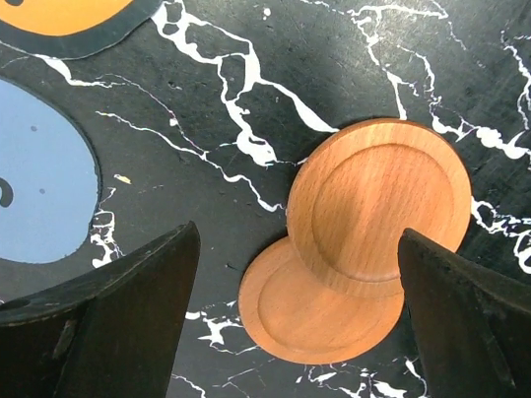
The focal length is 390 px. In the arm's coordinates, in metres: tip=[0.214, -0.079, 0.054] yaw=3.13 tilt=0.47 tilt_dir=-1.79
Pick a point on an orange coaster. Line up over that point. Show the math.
Orange coaster: pixel (302, 322)
Spot straight below the gripper: (290, 203)
Gap right in the picture ≈ 0.006 m
Gap up in the picture ≈ -0.077 m
Picture right, in the arm's axes = (cos(yaw), sin(yaw)) = (cos(3.13), sin(3.13)) = (-1.000, 0.012)
Picture up, in the arm's axes = (-sin(yaw), cos(yaw)) = (-0.012, -1.000)
Move = gap right × picture right + gap up × picture up = 0.006 × (-1.000, 0.012) + (-0.077) × (-0.012, -1.000) = (-0.005, 0.077) m
Goal = tip + move = (0.214, -0.079) + (-0.005, 0.077) = (0.209, -0.002) m
Length of the move = √((-0.005)² + 0.077²) = 0.077 m
Lined up to begin with (within 0.02 m)? 0.077 ≥ 0.02, so no
